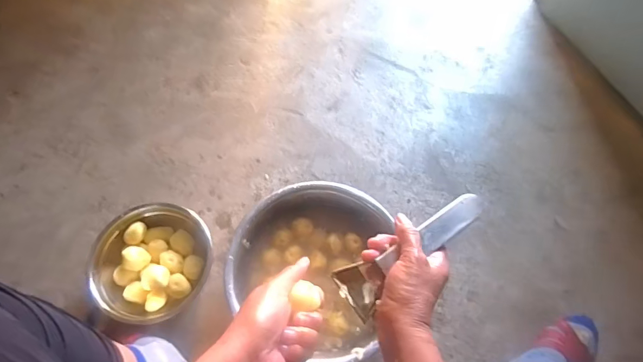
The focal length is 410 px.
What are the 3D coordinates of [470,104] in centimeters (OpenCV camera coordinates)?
(32.4, -16.5, 89.8)

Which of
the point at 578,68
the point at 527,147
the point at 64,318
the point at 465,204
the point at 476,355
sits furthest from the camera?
the point at 578,68

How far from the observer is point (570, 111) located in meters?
0.881

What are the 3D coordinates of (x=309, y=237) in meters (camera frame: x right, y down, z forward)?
(-0.021, 0.098, 0.718)

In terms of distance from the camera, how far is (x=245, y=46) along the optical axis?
940 mm

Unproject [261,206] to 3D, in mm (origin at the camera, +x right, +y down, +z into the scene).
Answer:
(-101, 43, 696)

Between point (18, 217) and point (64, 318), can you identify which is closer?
point (64, 318)

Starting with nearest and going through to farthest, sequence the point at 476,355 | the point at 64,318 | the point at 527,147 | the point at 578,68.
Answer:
the point at 64,318 → the point at 476,355 → the point at 527,147 → the point at 578,68

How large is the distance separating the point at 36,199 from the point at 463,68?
0.916m

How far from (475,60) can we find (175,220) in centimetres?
74.1

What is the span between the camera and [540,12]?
101.4 cm

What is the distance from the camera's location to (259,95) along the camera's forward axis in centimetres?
88.8

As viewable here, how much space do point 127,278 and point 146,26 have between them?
0.577 meters

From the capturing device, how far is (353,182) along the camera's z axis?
2.645 feet

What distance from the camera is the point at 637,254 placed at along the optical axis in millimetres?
751

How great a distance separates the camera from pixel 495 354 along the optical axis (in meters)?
0.682

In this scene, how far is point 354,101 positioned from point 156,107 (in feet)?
1.367

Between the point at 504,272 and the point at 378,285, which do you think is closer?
the point at 378,285

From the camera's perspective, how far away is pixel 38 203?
2.490 ft

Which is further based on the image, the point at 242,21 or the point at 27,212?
the point at 242,21

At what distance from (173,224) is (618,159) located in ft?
2.847

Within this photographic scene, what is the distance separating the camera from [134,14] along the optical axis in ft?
3.143

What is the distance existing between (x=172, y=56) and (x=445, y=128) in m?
0.613
